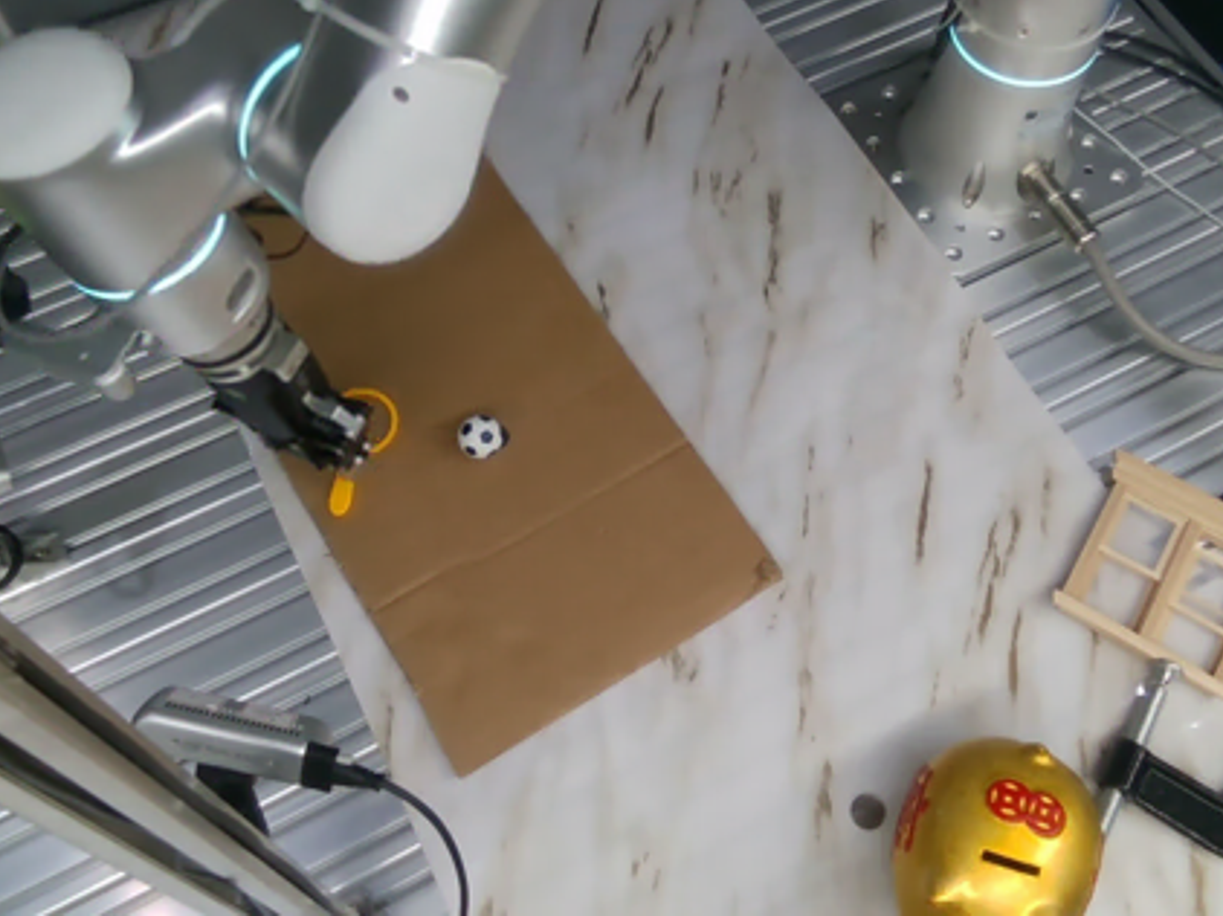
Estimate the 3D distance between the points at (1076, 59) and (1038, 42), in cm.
4.8
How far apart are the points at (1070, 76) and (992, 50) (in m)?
0.073
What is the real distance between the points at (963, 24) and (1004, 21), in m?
0.048
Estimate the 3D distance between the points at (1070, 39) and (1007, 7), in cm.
5.9
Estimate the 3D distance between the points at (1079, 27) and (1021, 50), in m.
0.046
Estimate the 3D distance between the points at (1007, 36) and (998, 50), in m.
0.018
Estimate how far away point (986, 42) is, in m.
1.057
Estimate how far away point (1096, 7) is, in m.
1.013
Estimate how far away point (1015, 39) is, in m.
1.038
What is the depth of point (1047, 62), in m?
1.054
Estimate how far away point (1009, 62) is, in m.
1.060
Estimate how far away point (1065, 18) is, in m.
1.012
